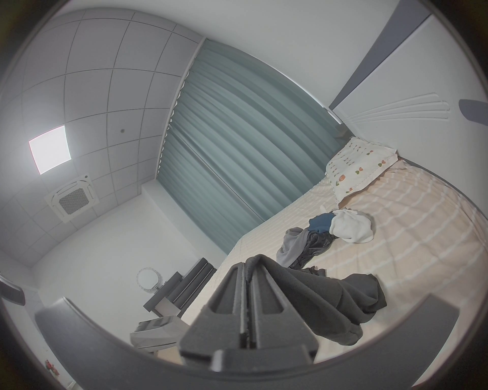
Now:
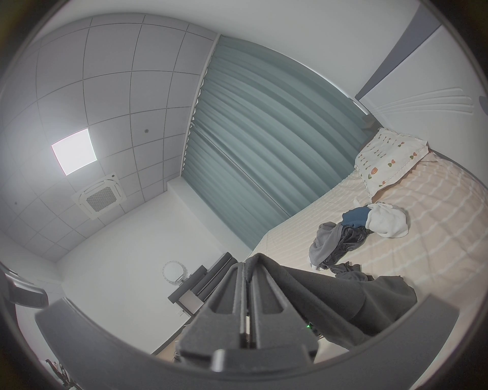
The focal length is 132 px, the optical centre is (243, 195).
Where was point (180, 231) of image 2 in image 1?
[154, 237]
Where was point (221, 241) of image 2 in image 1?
[196, 246]
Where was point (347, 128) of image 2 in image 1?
[320, 137]
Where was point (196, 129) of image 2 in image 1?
[173, 131]
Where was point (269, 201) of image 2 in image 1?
[243, 206]
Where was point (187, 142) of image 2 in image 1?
[164, 144]
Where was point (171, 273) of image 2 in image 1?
[145, 281]
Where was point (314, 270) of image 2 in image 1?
hidden
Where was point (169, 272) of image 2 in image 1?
[143, 279]
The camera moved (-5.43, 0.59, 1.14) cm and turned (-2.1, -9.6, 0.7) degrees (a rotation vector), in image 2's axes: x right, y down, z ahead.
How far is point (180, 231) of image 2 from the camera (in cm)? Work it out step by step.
Match in image 1: (154, 237)
Lens distortion: too large to triangulate
Depth ≈ 310.3 cm
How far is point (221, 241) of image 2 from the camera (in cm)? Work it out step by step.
Match in image 1: (196, 246)
Lens distortion: small
Corrected for the turn = (196, 246) rotated by (2.1, 9.6, -0.7) degrees = (221, 239)
Disparity in y = 239 − 241 = -2 px, too small to triangulate
Depth ≈ 307.4 cm
